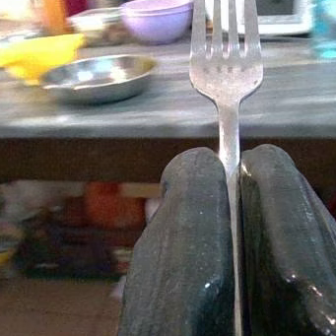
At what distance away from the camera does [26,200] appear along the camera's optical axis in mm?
1187

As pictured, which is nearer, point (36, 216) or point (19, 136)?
point (19, 136)

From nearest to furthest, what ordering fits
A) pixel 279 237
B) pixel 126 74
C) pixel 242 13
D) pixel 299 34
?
pixel 279 237 < pixel 242 13 < pixel 126 74 < pixel 299 34

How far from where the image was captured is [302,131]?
0.414 meters

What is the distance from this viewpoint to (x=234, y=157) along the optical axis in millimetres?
101

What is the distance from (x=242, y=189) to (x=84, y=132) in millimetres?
399

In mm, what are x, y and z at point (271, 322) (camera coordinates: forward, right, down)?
(63, 16, 24)

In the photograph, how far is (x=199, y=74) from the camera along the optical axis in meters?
0.125

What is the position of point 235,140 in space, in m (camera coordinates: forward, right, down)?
(0.107, 0.018, -0.008)

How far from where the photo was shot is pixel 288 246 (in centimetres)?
6.0

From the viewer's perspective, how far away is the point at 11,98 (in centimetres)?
56.7

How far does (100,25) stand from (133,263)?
834 mm

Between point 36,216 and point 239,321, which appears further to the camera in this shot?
point 36,216

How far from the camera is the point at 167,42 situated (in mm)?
815

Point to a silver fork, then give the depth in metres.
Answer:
(225,70), 0.123 metres

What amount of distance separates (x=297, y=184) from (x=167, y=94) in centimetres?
46.2

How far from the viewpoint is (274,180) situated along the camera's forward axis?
0.242ft
